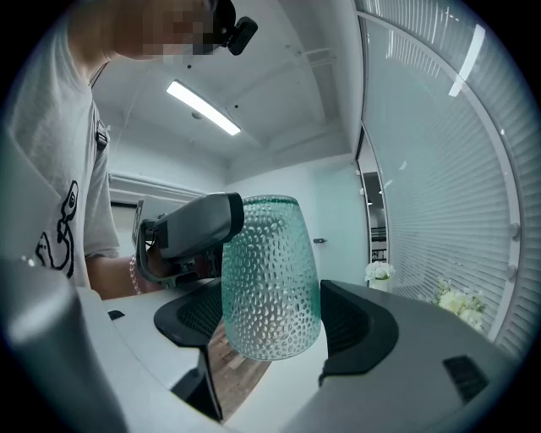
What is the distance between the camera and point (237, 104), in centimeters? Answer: 176.3 cm
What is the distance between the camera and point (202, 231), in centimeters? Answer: 6.8 cm
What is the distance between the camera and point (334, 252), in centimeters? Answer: 198.5 cm
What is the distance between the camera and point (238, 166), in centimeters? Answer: 316.5 cm
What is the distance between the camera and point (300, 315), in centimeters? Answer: 6.6 cm
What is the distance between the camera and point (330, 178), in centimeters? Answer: 206.9 cm
